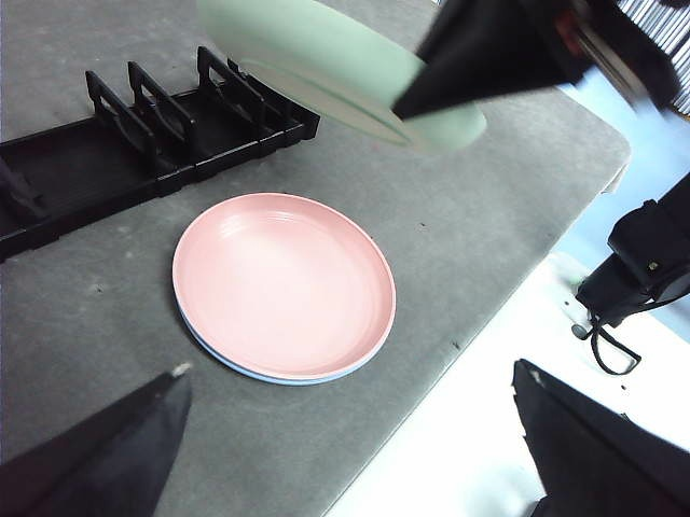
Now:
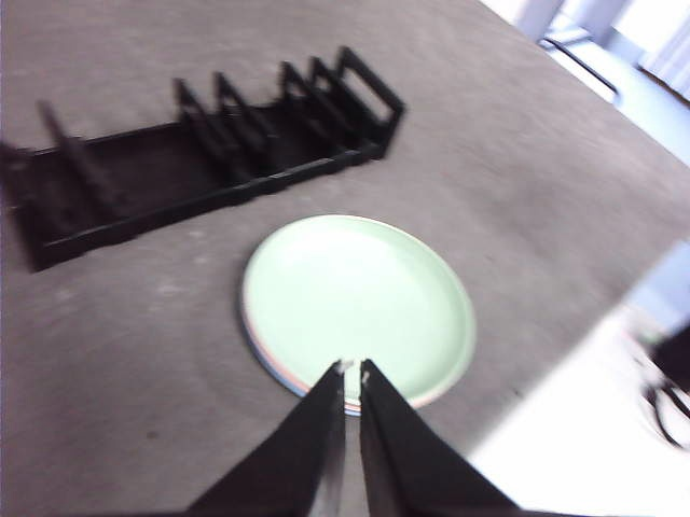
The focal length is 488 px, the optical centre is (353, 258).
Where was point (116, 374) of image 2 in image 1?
[51, 375]
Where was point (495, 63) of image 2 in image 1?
[416, 35]
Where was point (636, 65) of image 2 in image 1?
hidden
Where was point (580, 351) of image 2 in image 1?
[513, 302]
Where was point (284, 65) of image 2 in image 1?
[202, 51]
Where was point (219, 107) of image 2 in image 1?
[136, 98]
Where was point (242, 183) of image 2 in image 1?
[166, 174]
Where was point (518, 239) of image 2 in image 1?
[448, 204]
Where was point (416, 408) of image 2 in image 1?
[360, 373]
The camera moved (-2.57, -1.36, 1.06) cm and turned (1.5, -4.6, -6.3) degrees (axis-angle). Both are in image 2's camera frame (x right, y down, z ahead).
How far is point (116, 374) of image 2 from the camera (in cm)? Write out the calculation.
In image 1: (51, 375)
Lens distortion: small
Without the rotation = (51, 375) rotated by (-1.5, 4.6, 6.3) degrees = (90, 352)
Disparity in x = 90 - 116 = -26 px
Pixels from centre = 90 - 353 = -263 px
Depth = (focal length × move right - pixels from centre × move ahead) / disparity = (488 × (-2.57) - (-263) × 1.06) / (-26) = (-1254.16 - (-278.78)) / (-26) = -975.38 / (-26) = 37.5 cm
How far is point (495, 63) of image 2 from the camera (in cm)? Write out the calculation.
In image 1: (416, 35)
Lens distortion: small
Without the rotation = (416, 35) rotated by (-1.5, 4.6, 6.3) degrees = (479, 57)
Disparity in x = 479 - 495 = -16 px
Pixels from centre = 479 - 353 = 126 px
Depth = (focal length × move right - pixels from centre × move ahead) / disparity = (488 × (-2.57) - 126 × 1.06) / (-16) = (-1254.16 - 133.56) / (-16) = -1387.72 / (-16) = 86.7 cm
